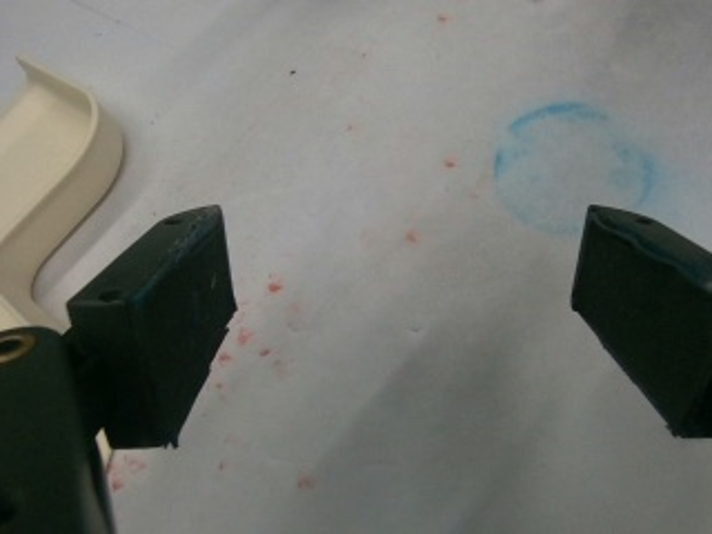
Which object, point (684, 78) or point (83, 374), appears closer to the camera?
point (83, 374)

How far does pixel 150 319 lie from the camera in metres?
0.076

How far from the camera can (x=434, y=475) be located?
0.384 ft

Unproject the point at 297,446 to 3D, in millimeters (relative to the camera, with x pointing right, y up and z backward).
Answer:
(-16, -48, -130)

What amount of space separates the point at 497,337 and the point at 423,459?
37mm

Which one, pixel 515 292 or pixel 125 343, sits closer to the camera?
pixel 125 343

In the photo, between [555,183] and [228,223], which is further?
[228,223]

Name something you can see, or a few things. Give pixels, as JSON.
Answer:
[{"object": "pale blue ring", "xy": [572, 167]}]

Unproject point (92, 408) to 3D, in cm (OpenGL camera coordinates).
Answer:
(-4.0, -2.1, -7.4)

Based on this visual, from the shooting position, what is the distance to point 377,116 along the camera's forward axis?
0.175 meters

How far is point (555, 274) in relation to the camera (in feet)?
0.429

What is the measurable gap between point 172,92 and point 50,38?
0.109 meters

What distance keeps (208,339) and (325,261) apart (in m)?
0.061

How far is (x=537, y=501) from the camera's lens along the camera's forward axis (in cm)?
10.8

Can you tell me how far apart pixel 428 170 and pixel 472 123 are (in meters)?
0.023

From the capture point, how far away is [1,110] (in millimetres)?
235

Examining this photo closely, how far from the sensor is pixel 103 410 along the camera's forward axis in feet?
0.255

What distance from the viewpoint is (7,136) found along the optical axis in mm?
227
